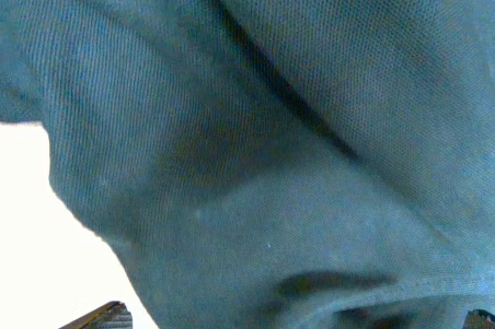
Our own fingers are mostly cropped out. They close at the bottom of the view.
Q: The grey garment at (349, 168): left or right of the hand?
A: Right.
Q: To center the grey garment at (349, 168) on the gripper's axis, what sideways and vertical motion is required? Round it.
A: 2cm right and 3cm up.
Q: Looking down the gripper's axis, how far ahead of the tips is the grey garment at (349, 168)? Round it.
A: 4cm.
